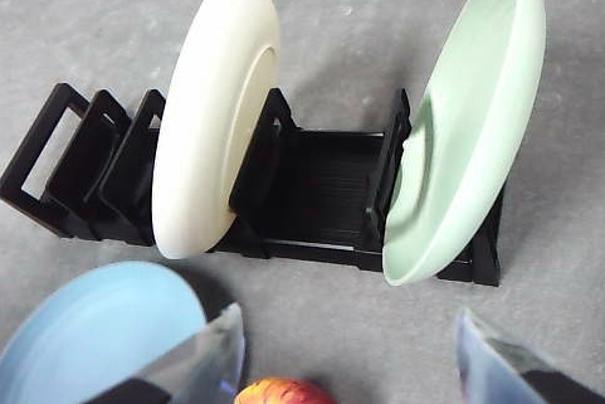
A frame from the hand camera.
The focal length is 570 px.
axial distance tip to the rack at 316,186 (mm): 326
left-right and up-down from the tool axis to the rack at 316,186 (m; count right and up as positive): [-0.03, -0.07]
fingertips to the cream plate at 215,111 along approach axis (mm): 195
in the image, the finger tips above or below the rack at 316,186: below
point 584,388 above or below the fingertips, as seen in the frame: below
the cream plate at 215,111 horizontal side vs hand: left
